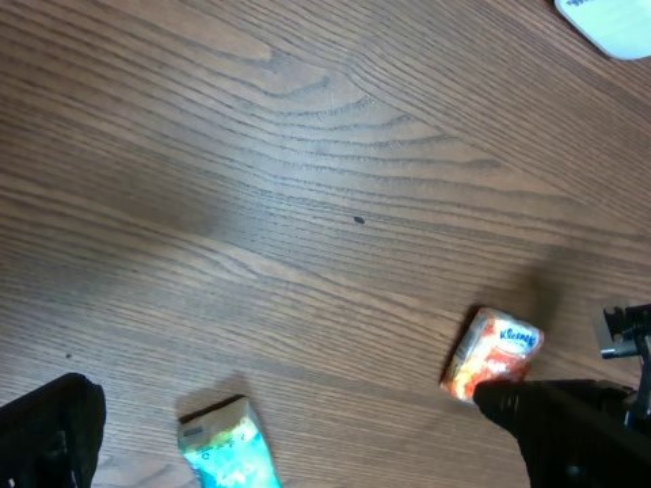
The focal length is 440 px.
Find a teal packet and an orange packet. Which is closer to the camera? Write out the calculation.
Teal packet: at (220, 439), depth ≈ 27.9 cm
Orange packet: at (501, 343), depth ≈ 32.7 cm
Compare the depths: 27.9 < 32.7
Closer to the camera: teal packet
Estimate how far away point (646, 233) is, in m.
0.386
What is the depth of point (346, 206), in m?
0.298
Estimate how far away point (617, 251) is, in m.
0.381
